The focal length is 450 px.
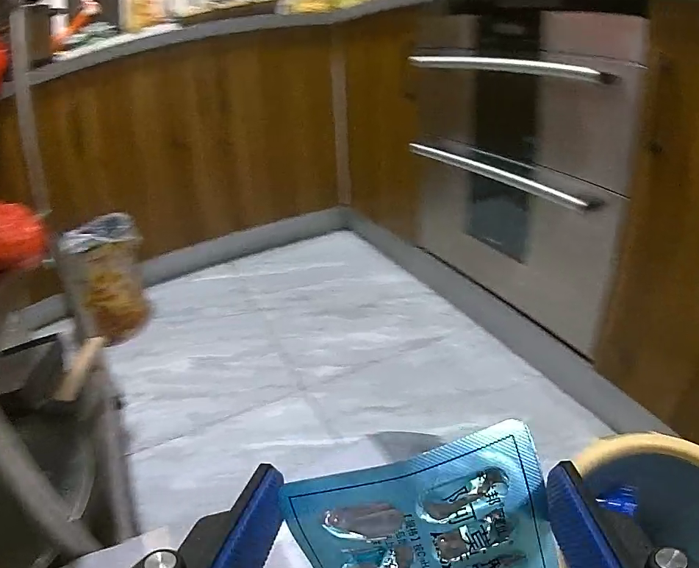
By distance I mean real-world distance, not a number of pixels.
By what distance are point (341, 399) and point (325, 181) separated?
90.3cm

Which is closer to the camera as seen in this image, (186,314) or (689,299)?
(689,299)

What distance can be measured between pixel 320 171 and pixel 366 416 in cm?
96.0

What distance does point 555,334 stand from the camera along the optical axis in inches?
32.03

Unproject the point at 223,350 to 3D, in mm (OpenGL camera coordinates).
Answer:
(-307, -152, -1061)

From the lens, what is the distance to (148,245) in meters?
1.360

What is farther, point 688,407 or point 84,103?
point 84,103

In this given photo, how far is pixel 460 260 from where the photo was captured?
1.054 m

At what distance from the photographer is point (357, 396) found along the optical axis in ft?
2.874

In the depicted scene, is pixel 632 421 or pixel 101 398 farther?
pixel 101 398

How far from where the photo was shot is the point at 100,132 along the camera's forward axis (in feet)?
3.771

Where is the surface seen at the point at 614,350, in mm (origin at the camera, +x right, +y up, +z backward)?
(451, -102, -673)

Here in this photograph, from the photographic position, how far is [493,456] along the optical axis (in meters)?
0.103

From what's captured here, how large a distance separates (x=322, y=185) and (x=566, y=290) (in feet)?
3.274

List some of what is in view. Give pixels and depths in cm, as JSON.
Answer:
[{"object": "cluttered grey worktop", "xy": [241, 28], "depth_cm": 118.9}, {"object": "emptied blue blister pack", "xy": [428, 565], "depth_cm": 9.9}]

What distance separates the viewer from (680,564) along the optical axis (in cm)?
5.0

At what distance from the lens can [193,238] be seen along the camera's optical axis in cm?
142.4

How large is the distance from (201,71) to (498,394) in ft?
3.963
